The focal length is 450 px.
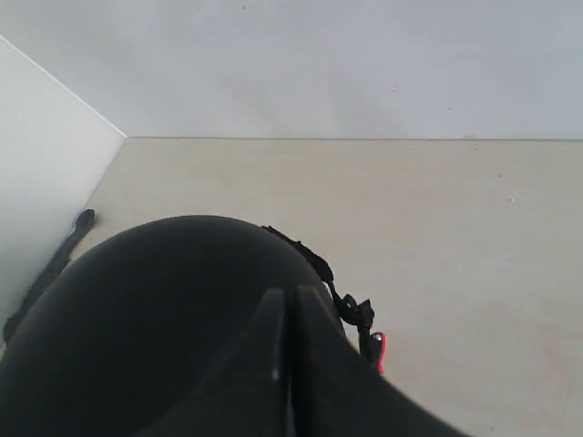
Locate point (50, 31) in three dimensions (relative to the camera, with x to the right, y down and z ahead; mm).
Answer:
(-406, -289, 768)

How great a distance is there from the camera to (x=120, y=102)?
0.934 m

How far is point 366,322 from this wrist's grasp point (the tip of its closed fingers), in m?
0.201

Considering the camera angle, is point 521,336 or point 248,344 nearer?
point 248,344

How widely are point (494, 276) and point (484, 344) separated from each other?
80mm

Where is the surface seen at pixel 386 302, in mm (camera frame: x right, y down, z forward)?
(122, 128, 571)

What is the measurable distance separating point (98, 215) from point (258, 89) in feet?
1.722

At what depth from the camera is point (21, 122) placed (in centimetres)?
91.6

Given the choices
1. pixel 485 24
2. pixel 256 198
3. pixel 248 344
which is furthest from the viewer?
pixel 256 198

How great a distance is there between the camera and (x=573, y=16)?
1.356 feet

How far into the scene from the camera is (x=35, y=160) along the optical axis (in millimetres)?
948

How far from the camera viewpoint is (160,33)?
0.661 metres

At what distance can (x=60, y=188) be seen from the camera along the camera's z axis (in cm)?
99.9

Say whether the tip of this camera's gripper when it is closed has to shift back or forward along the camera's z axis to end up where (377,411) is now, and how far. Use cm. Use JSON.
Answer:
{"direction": "back", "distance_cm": 5.5}

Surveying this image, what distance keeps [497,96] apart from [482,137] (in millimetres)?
88

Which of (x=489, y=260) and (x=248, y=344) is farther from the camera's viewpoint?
(x=489, y=260)

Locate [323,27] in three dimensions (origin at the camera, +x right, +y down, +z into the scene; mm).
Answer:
(40, -206, 534)

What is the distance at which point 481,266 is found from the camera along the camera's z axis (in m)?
0.537

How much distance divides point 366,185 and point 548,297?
0.285m

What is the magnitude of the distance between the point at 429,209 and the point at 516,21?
25.4cm

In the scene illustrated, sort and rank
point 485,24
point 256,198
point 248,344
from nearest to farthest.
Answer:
point 248,344 < point 485,24 < point 256,198

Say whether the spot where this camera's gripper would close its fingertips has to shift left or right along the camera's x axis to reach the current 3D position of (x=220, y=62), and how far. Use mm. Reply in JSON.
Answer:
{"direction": "left", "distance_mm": 103}

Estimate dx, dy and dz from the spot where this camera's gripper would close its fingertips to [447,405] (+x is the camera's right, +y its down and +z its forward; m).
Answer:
(0.167, 0.184, 0.359)

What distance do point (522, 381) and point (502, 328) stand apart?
0.182ft

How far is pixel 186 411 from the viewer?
2.57 inches

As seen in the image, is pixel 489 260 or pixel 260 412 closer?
pixel 260 412

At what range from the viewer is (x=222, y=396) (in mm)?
69
